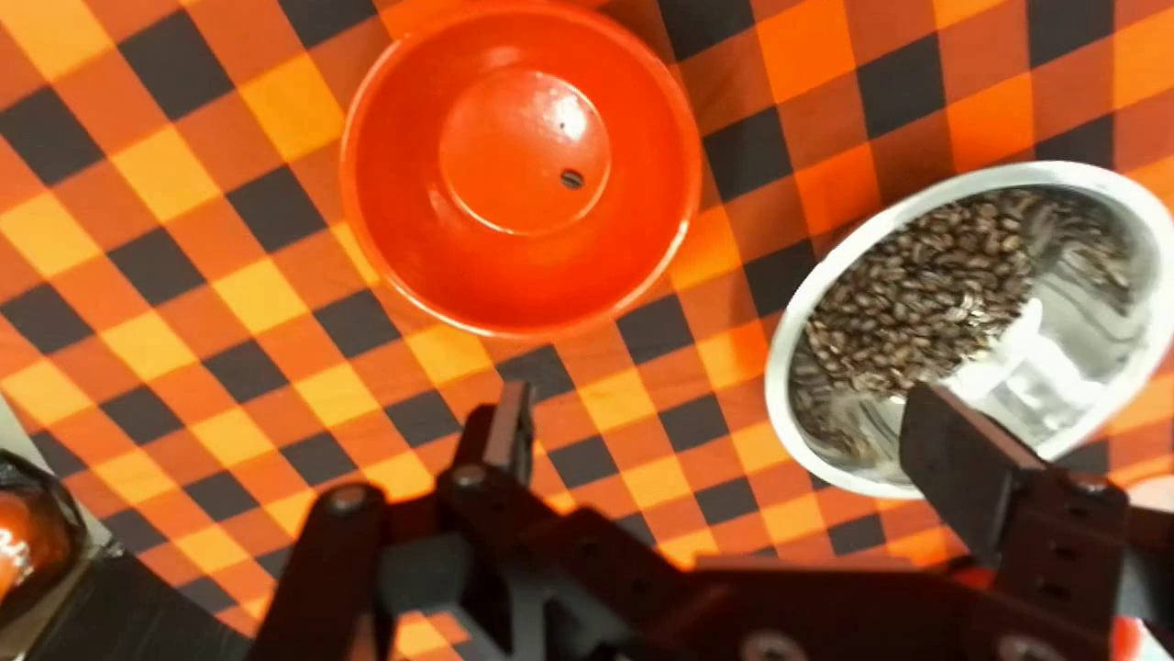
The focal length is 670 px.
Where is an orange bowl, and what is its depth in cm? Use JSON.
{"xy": [524, 143], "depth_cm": 33.1}
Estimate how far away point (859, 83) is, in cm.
33.6
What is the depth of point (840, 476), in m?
0.372
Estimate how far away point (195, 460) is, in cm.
45.5
